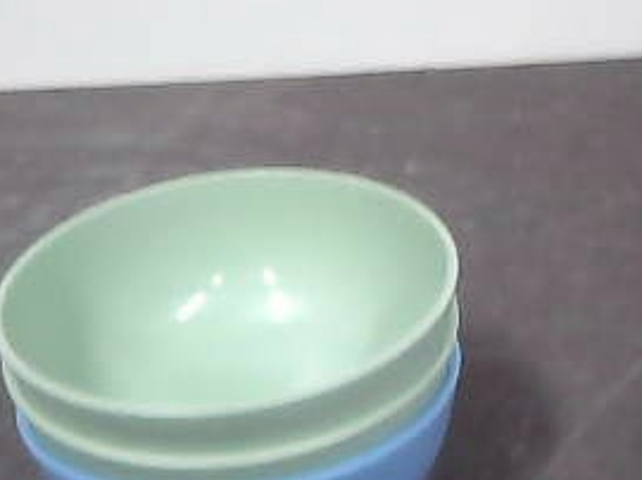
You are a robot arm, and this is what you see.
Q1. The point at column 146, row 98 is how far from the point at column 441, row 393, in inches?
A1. 20.7 in

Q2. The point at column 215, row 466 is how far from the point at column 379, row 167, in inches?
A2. 14.5 in

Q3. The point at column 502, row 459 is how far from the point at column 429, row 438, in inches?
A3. 2.8 in

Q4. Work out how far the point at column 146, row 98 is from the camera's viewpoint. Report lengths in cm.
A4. 78.0 cm

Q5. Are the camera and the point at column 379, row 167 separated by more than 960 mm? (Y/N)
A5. N

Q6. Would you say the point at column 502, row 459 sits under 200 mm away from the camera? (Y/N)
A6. N

